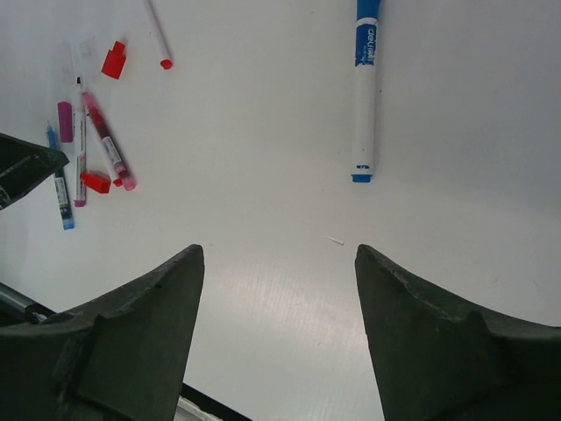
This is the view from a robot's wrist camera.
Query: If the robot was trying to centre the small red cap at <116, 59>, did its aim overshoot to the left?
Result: no
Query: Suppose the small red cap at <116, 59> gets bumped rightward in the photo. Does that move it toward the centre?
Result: yes
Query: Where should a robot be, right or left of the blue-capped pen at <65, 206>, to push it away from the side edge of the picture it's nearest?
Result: left
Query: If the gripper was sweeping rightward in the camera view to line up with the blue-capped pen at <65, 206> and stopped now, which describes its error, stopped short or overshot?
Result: overshot
